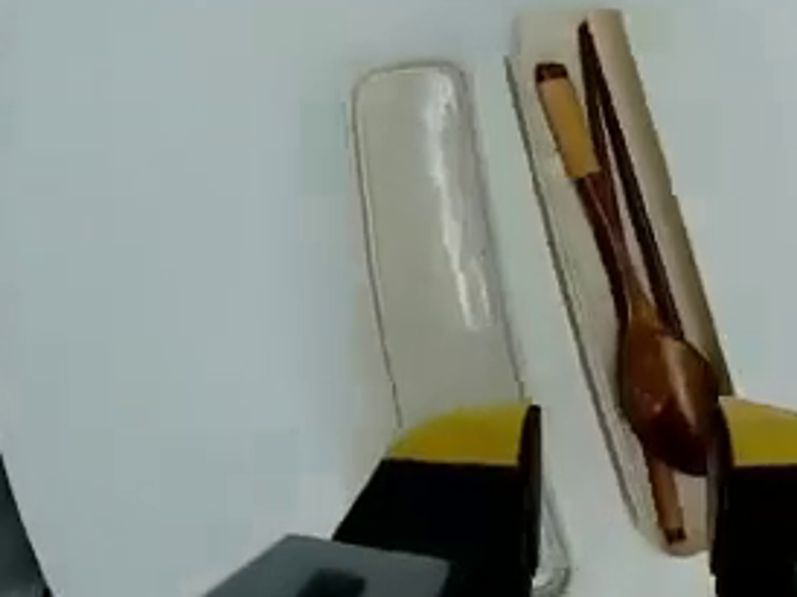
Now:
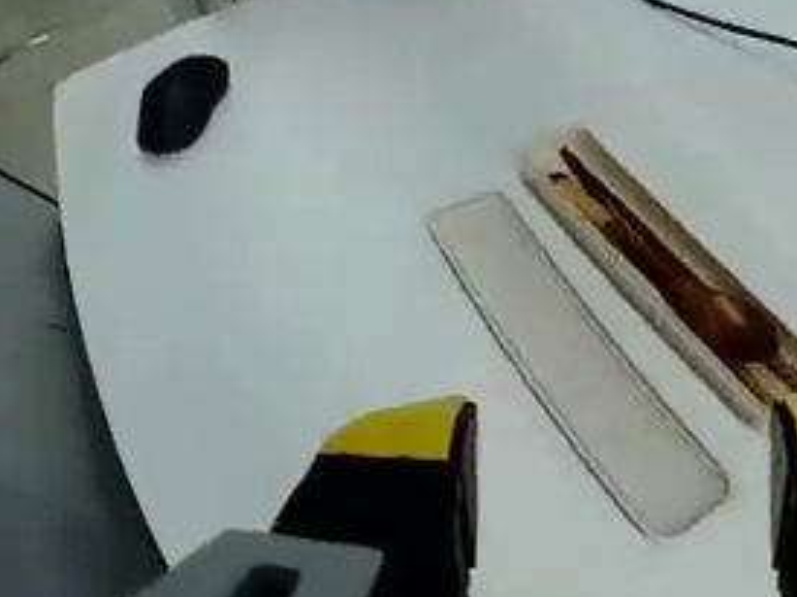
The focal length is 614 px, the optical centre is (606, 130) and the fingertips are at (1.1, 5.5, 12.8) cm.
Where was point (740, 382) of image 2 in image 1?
[646, 476]
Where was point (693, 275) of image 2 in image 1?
[661, 294]
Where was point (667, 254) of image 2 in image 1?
[639, 255]
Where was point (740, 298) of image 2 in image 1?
[699, 355]
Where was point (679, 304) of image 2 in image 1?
[621, 334]
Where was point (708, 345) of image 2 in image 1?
[630, 421]
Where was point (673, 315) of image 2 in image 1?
[607, 346]
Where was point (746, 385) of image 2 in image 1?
[650, 482]
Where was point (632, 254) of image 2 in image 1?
[597, 235]
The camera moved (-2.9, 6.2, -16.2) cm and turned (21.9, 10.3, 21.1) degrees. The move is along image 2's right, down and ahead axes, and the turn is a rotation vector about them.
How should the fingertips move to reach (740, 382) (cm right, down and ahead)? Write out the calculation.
Match in image 1: (646, 476)
Lens distortion: large, but it has little effect on this depth
With the camera's turn undone = (646, 476) rotated by (-21.9, -10.3, -21.1) degrees = (750, 841)
Shift in y = 841 − 382 = 459 px
Pixels from centre = 841 − 130 = 711 px
Depth = (focal length × move down − pixels from centre × move ahead) / shift = (614 × 6.2 − 711 × (-16.2)) / 459 = (3806.8 − (-11518.2)) / 459 = 15325 / 459 = 33.4 cm
Right of the camera ≈ 7.8 cm
Down from the camera ≈ 14.8 cm
Offset = (right, down, depth) − fingertips = (7.8, 14.8, 33.4) − (1.1, 5.5, 12.8) = (6.7, 9.3, 20.6) cm
If I closed now, would that point be between the fingertips? no
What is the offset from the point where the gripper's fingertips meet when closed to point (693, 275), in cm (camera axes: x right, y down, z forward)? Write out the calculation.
Match in image 1: (661, 294)
Lens distortion: small
With the camera's turn undone = (661, 294) rotated by (-21.9, -10.3, -21.1) degrees = (666, 563)
Shift in y = 563 − 275 = 288 px
Pixels from centre = 563 − 130 = 433 px
Depth = (focal length × move down − pixels from centre × move ahead) / shift = (614 × 6.2 − 433 × (-16.2)) / 288 = (3806.8 − (-7014.6)) / 288 = 10821.4 / 288 = 37.6 cm
Right of the camera ≈ 5.4 cm
Down from the camera ≈ 9.1 cm
Offset = (right, down, depth) − fingertips = (5.4, 9.1, 37.6) − (1.1, 5.5, 12.8) = (4.3, 3.6, 24.8) cm
If I closed now, would that point be between the fingertips? no
